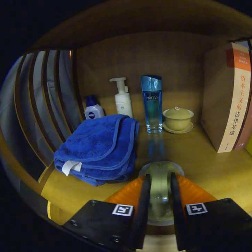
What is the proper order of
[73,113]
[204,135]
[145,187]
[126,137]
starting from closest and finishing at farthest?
[145,187] < [126,137] < [204,135] < [73,113]

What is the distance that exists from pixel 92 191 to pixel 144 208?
0.154 meters

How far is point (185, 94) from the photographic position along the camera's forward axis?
30.3cm

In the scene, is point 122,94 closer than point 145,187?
No

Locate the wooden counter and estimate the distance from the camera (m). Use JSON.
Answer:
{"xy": [211, 164], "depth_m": 0.167}

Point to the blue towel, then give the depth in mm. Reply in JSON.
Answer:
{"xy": [98, 148], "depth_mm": 199}

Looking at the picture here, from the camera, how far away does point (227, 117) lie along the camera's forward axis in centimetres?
15.2

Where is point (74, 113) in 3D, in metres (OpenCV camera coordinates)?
(-0.185, -0.050, 0.373)

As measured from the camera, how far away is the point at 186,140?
0.262m

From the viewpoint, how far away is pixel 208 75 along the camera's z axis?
218mm

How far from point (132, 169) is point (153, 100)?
0.197m

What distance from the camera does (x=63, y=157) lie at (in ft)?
0.687

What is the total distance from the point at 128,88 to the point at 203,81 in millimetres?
231

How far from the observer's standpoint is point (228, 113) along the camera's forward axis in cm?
14.5

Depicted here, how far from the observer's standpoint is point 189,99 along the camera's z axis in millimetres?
307

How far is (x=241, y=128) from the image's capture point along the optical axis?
0.147m

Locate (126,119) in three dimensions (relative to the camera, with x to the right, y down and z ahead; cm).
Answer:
(0.0, -1.7, 25.3)

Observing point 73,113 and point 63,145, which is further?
point 73,113

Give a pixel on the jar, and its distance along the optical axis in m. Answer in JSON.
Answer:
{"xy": [159, 191], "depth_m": 0.100}

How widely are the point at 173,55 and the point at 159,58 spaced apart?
0.044 m
